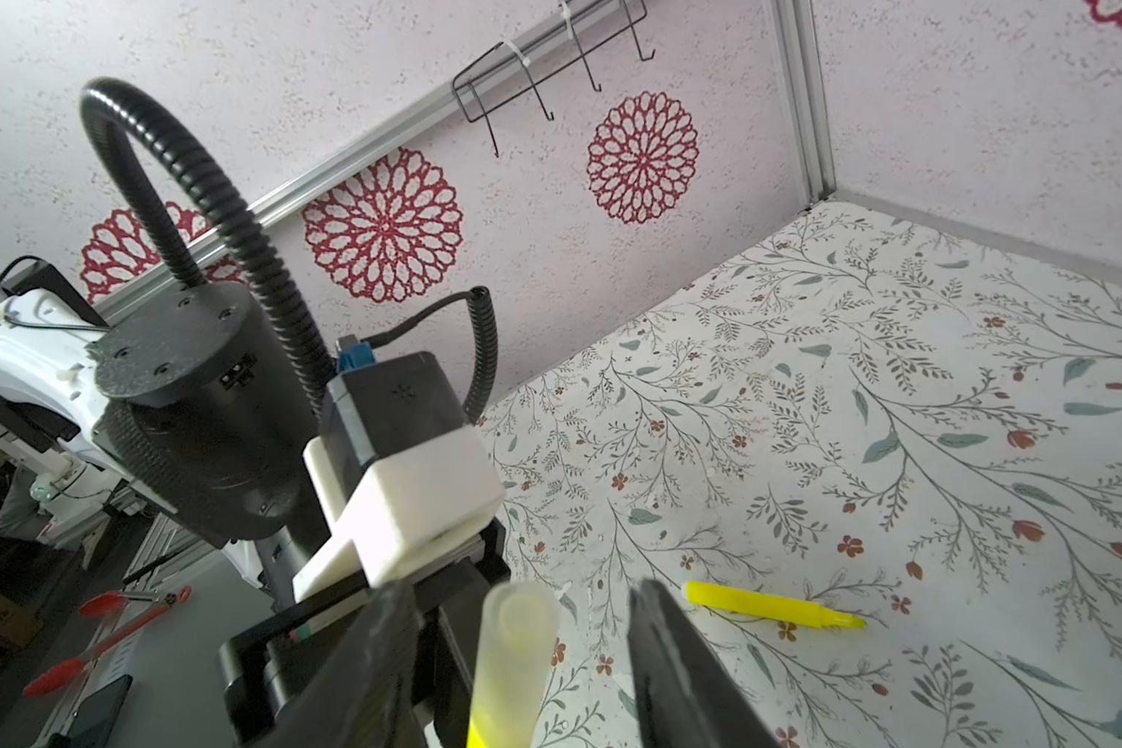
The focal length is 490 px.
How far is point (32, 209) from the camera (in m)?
0.58
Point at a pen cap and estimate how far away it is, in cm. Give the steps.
Position in the image: (515, 630)
Edge pixels: (475, 664), (547, 673)
Span in the image = √((547 − 475)² + (673 − 664)²) = 73 px
Actual span ≈ 1.5 cm
Depth = focal length × actual span ÷ span in the image = 490 × 1.5 ÷ 73 = 10.1 cm
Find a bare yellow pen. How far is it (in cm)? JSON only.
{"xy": [800, 612], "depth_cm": 35.8}
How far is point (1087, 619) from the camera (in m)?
0.29
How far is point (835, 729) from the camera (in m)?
0.31
